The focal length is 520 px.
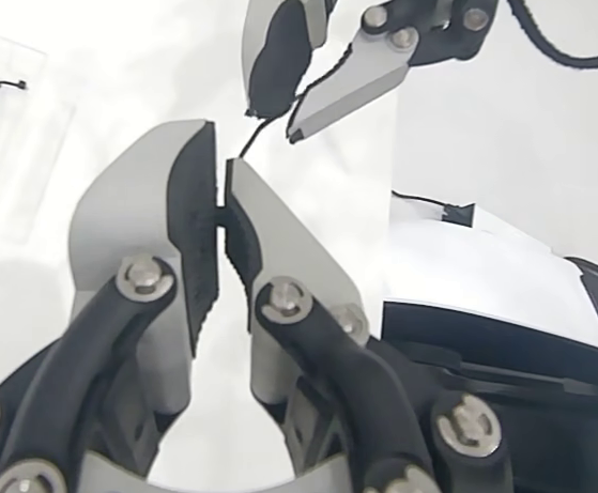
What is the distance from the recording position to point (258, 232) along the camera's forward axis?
0.102 metres

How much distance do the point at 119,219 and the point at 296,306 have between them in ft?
0.109

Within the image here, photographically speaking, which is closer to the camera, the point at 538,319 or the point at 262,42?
the point at 262,42

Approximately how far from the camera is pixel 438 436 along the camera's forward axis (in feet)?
0.260

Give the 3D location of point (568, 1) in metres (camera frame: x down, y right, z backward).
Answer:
(-0.866, 0.962, -1.840)

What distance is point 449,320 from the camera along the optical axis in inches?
30.46

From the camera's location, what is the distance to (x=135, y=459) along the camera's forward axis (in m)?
0.090

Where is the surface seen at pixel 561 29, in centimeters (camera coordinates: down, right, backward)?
(-74.0, 89.8, -178.7)

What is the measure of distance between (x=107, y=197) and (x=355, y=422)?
0.174 ft

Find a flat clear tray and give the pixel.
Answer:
(13, 163)

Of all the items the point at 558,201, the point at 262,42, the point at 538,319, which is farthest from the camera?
the point at 558,201

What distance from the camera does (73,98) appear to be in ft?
0.947

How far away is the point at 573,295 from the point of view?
904mm

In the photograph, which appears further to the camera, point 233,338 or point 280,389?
point 233,338

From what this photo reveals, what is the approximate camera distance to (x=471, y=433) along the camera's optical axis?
3.15 inches

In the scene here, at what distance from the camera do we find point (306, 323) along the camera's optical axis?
0.084m

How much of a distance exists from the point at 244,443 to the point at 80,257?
24.7 cm
